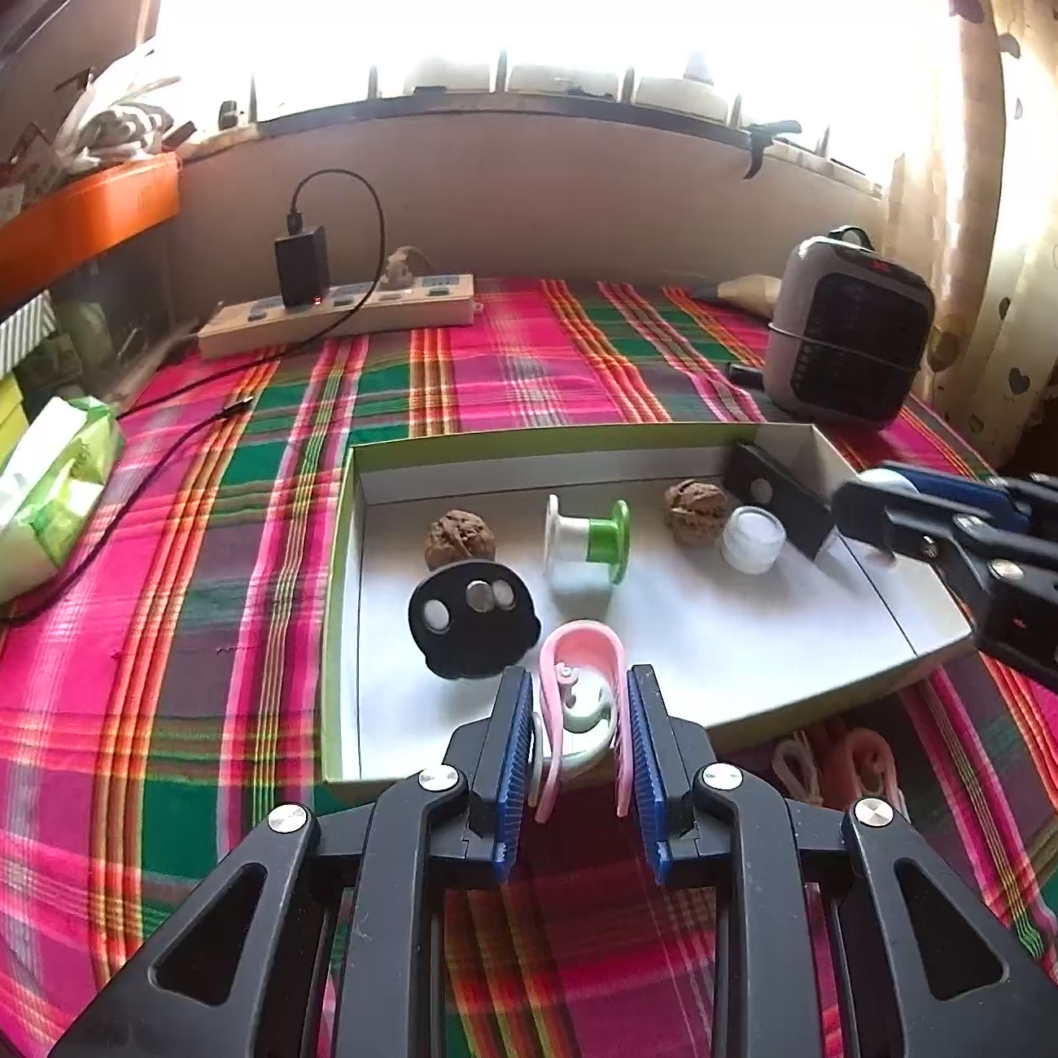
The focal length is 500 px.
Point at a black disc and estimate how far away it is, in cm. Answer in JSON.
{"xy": [471, 623], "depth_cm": 16.0}
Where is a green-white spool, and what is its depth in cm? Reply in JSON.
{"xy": [585, 542], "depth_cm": 18.8}
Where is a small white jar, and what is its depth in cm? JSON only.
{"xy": [754, 539], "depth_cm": 20.5}
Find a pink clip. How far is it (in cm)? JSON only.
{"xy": [581, 652], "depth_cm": 12.1}
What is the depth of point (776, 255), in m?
0.53
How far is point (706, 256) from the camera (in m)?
0.52
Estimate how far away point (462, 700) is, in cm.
16.1
